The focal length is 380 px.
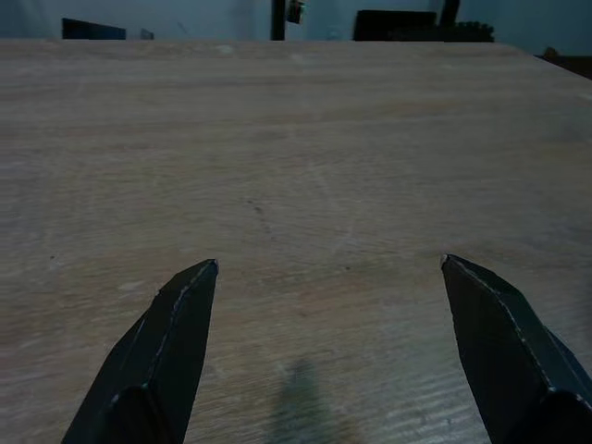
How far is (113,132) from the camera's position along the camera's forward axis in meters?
0.291

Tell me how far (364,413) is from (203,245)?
0.114 m

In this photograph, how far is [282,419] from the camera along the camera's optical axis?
0.135 m

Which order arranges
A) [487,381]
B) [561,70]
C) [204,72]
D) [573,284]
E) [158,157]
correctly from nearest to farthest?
[487,381], [573,284], [158,157], [204,72], [561,70]

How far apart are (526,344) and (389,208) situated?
173 millimetres

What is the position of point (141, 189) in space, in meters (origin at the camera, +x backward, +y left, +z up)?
(-0.236, 0.102, 0.019)

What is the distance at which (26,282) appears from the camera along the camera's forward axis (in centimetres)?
17.3

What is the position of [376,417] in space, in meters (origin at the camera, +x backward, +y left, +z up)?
(-0.137, -0.027, -0.073)

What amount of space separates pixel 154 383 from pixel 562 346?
0.248ft

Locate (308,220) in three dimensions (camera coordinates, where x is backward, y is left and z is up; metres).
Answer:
(-0.225, -0.004, 0.000)

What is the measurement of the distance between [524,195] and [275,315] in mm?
204

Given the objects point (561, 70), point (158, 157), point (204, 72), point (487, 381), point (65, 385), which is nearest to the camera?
point (487, 381)

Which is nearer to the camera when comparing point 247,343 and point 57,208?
point 247,343

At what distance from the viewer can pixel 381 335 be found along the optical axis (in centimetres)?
16.5

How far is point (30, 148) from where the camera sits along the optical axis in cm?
26.4

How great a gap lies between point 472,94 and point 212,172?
0.316 m

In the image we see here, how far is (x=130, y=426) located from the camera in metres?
0.062

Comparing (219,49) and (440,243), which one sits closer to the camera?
(440,243)

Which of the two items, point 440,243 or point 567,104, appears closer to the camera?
point 440,243

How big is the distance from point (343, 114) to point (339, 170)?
10.0 cm

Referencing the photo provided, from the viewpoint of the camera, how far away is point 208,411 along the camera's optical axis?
135 mm

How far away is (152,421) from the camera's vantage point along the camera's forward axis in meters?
0.067

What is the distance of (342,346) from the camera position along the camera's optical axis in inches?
6.28
